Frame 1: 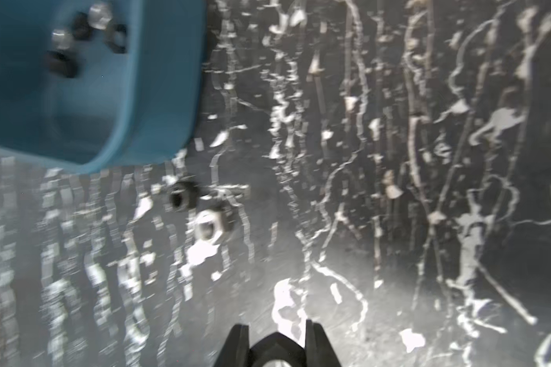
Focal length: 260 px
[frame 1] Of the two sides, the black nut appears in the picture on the left.
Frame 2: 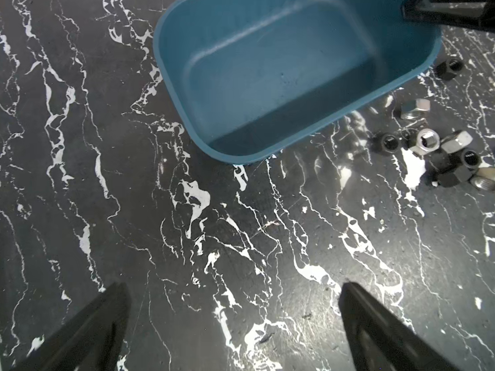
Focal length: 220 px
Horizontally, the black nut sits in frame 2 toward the right.
